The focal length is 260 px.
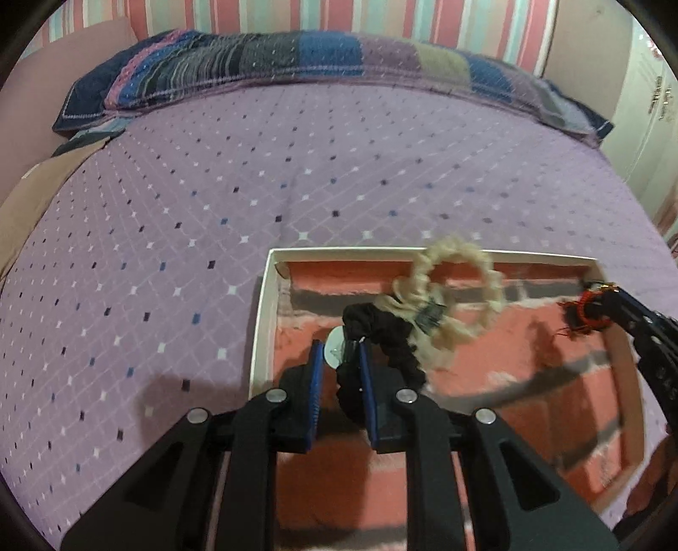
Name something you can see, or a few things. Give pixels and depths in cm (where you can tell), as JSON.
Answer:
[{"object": "white-rimmed tray", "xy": [259, 322], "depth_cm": 13.6}, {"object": "cream scrunchie", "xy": [466, 271], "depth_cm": 18.9}, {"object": "black scrunchie", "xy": [382, 331], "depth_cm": 13.0}, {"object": "striped pillow", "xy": [297, 55], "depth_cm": 48.9}, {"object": "beige cloth", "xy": [34, 199]}]

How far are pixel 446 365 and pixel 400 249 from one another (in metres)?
0.083

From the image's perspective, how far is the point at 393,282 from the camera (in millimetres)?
188

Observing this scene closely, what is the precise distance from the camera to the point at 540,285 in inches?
7.77

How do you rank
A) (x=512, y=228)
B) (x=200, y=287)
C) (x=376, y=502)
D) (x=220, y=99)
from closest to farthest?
(x=376, y=502) → (x=200, y=287) → (x=512, y=228) → (x=220, y=99)

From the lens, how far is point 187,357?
0.155 metres

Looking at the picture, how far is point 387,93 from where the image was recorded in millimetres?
494

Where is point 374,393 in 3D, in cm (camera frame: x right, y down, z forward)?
(1.1, 3.6, 7.7)

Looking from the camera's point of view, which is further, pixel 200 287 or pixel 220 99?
pixel 220 99

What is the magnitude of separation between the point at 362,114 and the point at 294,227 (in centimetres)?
30.5

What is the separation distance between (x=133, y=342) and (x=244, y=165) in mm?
237

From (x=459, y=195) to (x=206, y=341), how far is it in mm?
284

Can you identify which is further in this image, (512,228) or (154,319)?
(512,228)

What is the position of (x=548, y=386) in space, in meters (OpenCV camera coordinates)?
(0.164, 0.085, 0.144)

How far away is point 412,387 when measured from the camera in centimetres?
11.6

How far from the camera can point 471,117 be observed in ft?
1.501

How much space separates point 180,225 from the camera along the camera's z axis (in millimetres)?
227

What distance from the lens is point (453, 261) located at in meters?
0.159
